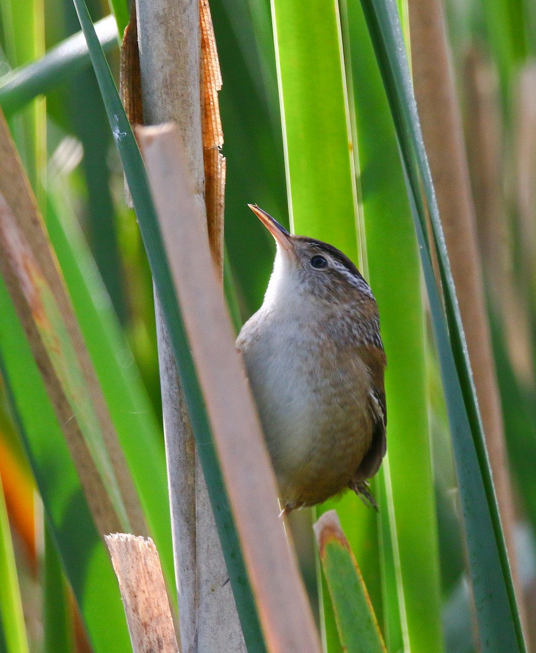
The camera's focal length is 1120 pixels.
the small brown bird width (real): 34 millimeters
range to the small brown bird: 269 millimeters
